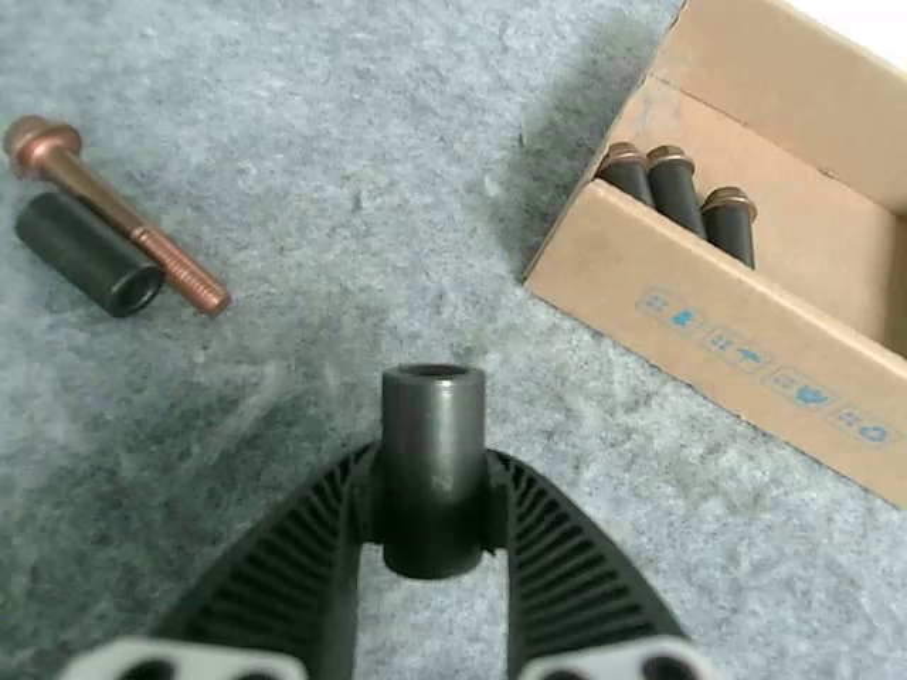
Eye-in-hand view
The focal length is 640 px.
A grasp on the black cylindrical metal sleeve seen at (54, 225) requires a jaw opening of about 17 mm.
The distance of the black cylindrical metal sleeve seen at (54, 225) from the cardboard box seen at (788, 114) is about 276 mm.
